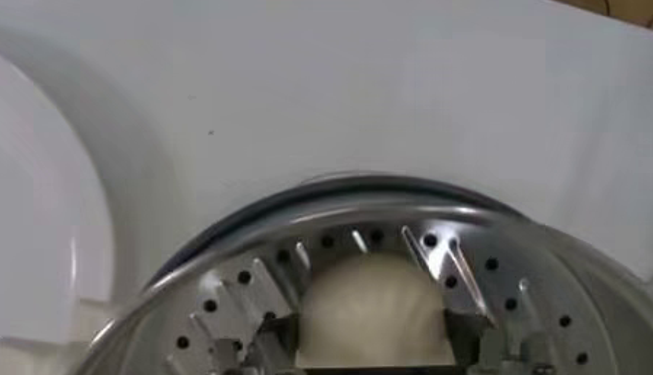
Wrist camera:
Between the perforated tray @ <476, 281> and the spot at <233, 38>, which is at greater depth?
The spot at <233, 38>.
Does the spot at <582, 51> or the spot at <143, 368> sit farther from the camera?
The spot at <582, 51>.
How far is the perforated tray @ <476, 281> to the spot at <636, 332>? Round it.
0.09 m.
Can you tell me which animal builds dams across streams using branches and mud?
The beaver
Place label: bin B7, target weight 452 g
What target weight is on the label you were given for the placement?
The label gives a target weight of 452 g.
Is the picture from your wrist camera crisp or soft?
The picture is rather soft and blurry.
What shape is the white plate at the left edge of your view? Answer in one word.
Round
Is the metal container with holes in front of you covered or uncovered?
It is uncovered, with its inside in view.
